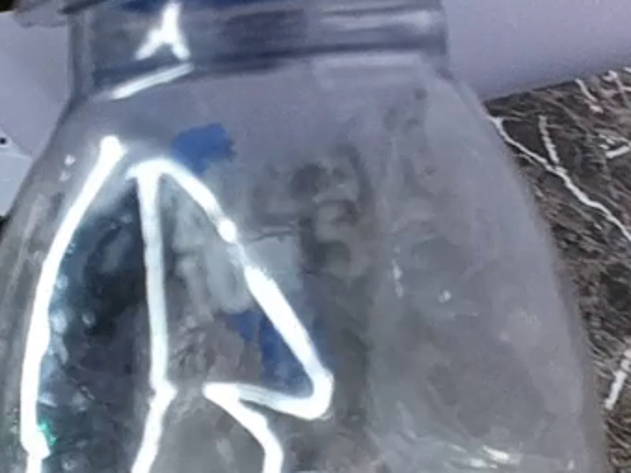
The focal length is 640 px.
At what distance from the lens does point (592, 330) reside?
40.9cm

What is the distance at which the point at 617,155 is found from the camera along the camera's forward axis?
0.53 meters

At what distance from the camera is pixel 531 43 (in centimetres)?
63.8

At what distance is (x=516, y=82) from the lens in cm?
66.3

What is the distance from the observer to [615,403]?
1.196ft

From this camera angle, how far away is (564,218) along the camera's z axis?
0.49m

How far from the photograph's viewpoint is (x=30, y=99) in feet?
1.99

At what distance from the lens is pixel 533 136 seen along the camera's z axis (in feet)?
1.90

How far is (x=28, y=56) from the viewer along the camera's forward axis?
0.58 meters
